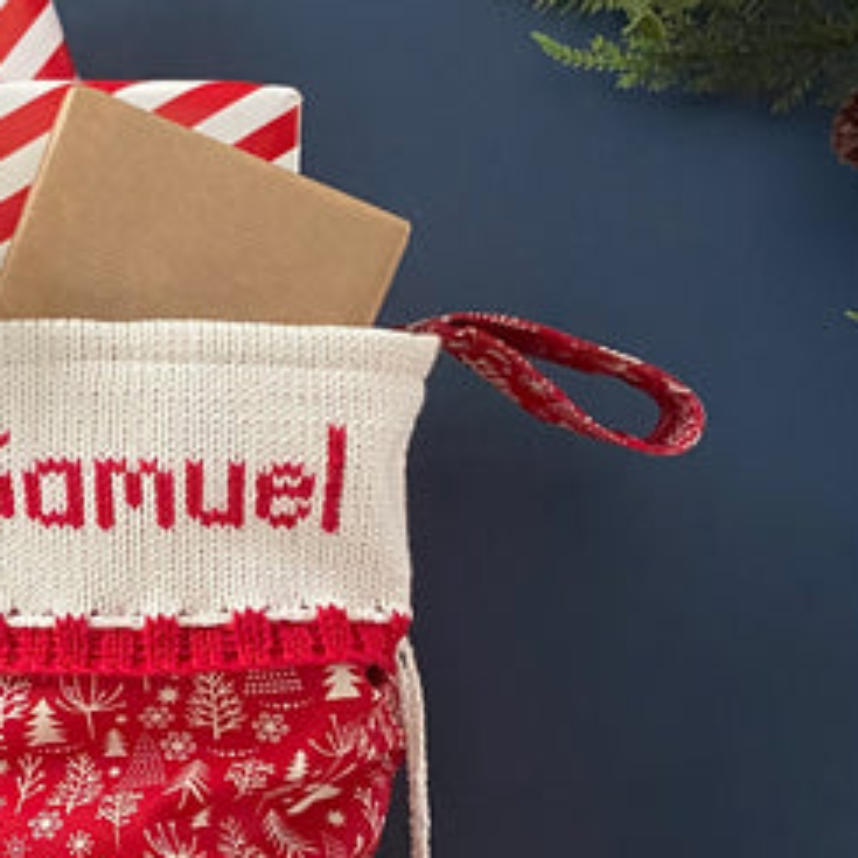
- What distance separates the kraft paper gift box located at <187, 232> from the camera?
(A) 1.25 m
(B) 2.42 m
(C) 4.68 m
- (A)
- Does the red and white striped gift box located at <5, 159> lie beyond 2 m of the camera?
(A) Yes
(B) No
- (B)
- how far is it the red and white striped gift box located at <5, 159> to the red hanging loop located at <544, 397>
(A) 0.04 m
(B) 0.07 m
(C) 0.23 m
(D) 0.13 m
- (C)
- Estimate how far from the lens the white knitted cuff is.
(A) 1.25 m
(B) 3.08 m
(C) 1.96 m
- (A)
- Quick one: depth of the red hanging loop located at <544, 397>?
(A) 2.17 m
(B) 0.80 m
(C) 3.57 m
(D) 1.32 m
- (D)
